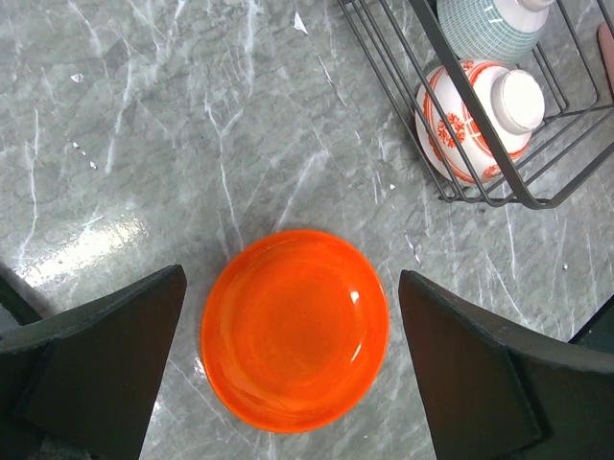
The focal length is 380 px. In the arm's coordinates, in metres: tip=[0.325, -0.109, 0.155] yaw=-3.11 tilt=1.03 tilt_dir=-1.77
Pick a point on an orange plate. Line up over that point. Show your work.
Orange plate: at (295, 323)
Going straight down, the gripper lands at: (233, 274)
Gap right in the image ~ 0.052 m
Gap up in the image ~ -0.038 m
Image right, in the arm's axes = (cos(yaw), sin(yaw)) = (cos(-3.11), sin(-3.11)) = (-1.000, -0.032)
Image up, in the arm's axes = (-sin(yaw), cos(yaw)) = (0.032, -1.000)
Move = gap right * image right + gap up * image up = 0.052 * (-1.000, -0.032) + (-0.038) * (0.032, -1.000) = (-0.053, 0.036) m
Target = tip + move = (0.325, -0.109) + (-0.053, 0.036) = (0.272, -0.073) m
Length of the move = sqrt((-0.053)**2 + 0.036**2) = 0.064 m
Lined up before the move (within 0.02 m)? 0.064 >= 0.02, so no
